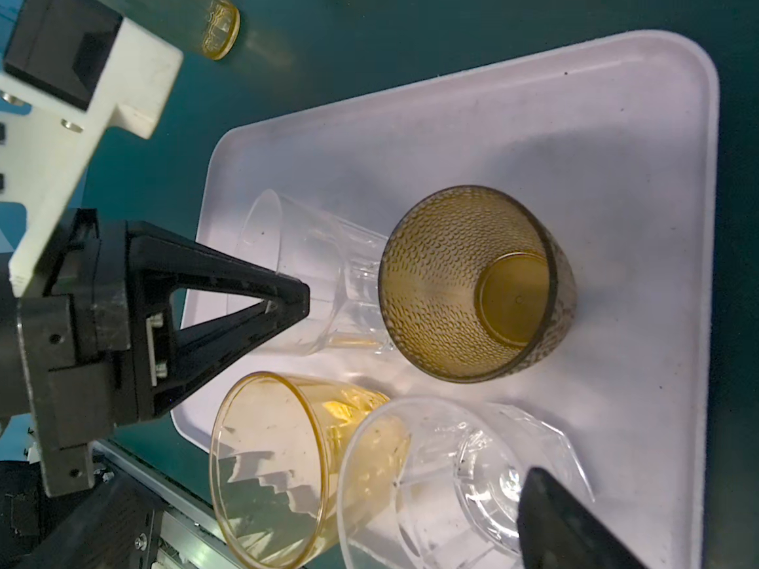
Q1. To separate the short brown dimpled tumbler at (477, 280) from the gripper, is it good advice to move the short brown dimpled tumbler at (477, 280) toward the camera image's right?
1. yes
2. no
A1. 1. yes

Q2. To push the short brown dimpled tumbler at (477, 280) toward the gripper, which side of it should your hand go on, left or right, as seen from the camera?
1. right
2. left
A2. 1. right

